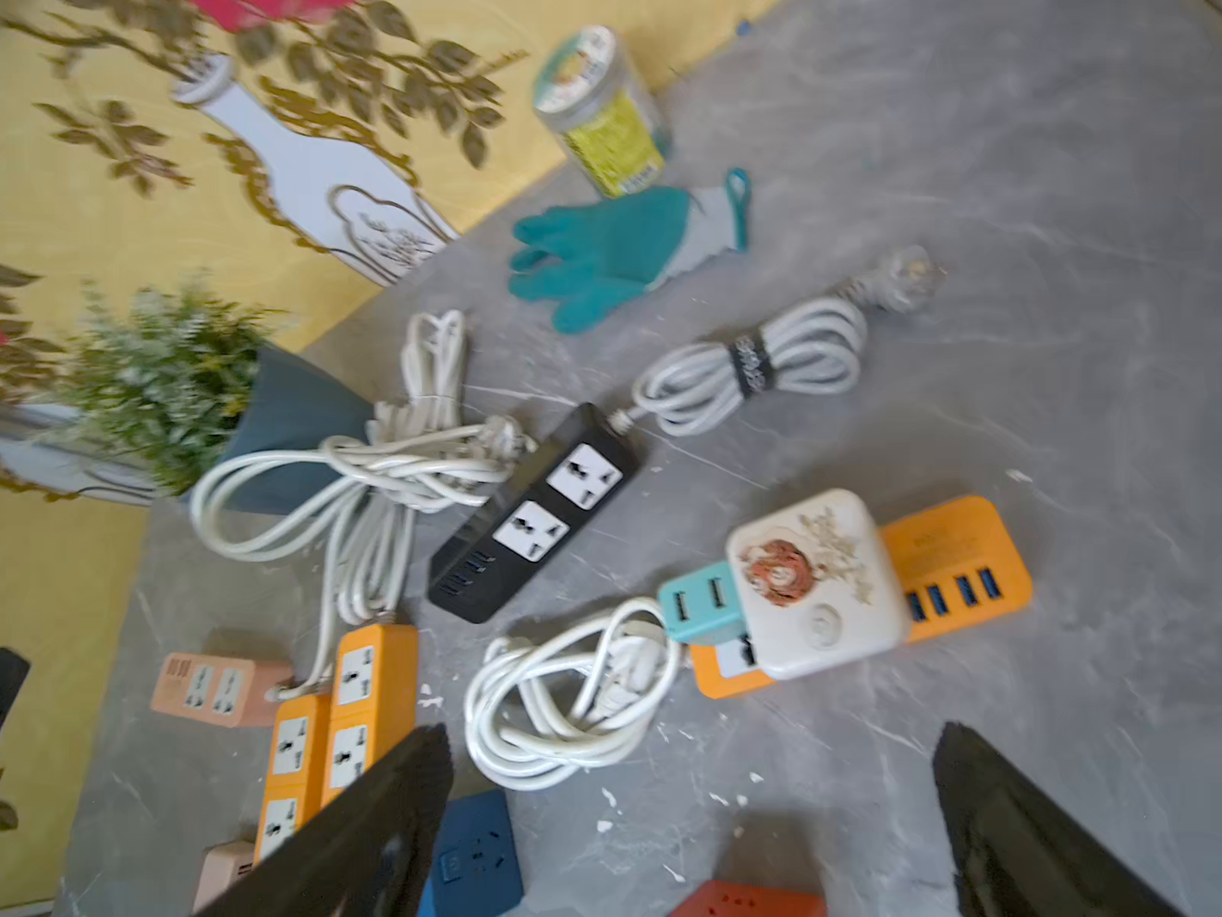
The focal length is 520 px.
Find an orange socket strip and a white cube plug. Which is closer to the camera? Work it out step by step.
Orange socket strip: pixel (958, 568), depth ≈ 22.7 cm
White cube plug: pixel (813, 584), depth ≈ 20.1 cm
Compare the depths: 20.1 < 22.7
Closer to the camera: white cube plug
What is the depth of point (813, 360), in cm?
29.6
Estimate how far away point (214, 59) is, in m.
0.43
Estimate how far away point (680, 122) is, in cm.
46.5
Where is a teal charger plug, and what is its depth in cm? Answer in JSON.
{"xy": [699, 606], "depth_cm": 23.2}
